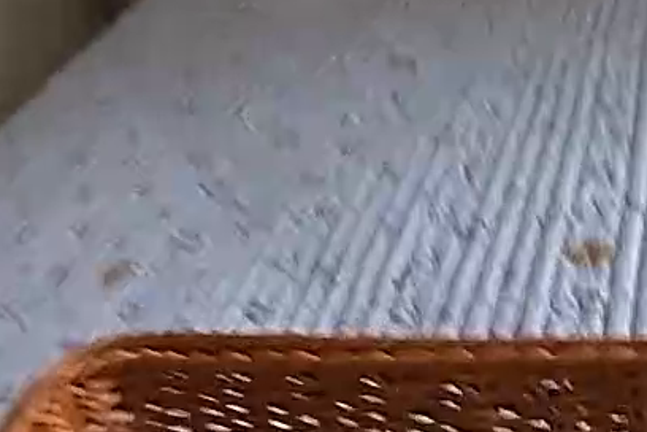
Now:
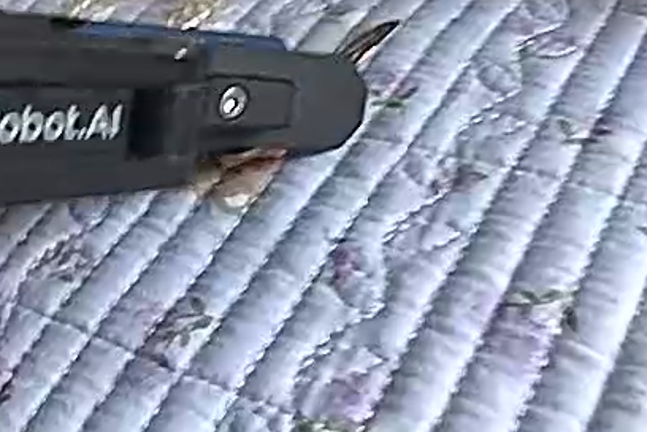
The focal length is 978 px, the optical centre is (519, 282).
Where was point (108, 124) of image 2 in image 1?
moved
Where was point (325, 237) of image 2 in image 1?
out of view
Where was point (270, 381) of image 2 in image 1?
out of view
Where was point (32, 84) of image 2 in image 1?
moved
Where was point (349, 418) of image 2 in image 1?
out of view
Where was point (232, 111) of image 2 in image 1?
moved
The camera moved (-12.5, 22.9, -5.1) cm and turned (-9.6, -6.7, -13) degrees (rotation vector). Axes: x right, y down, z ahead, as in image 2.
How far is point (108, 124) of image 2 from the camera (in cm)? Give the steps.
Match in image 1: it moved, so can't triangulate
Depth by eye ≈ 11.1 cm
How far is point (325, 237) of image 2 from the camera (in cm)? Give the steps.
Match in image 1: out of view, so can't triangulate
Depth by eye ≈ 17.7 cm
